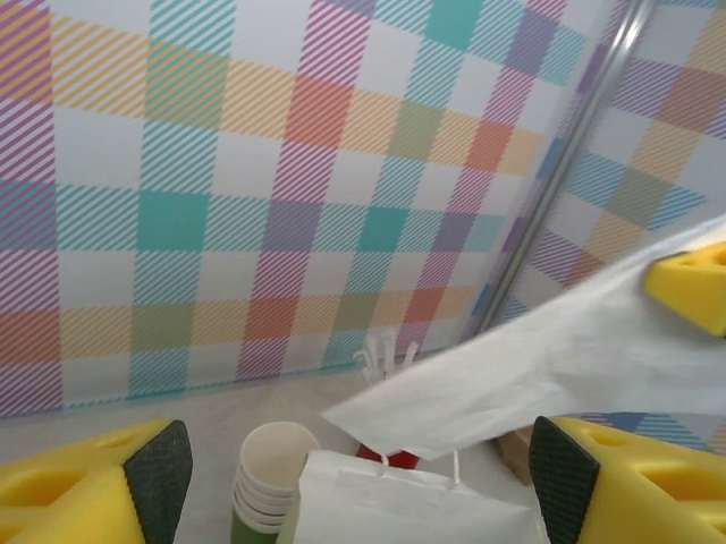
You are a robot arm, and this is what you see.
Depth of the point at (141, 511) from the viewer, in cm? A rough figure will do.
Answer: roughly 7 cm
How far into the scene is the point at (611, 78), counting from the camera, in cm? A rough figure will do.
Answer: roughly 83 cm
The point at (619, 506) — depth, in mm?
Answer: roughly 64 mm
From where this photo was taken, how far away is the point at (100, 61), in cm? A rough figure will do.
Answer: roughly 47 cm
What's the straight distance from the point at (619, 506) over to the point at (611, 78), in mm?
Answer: roughly 971 mm
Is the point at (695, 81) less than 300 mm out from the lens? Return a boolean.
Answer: false
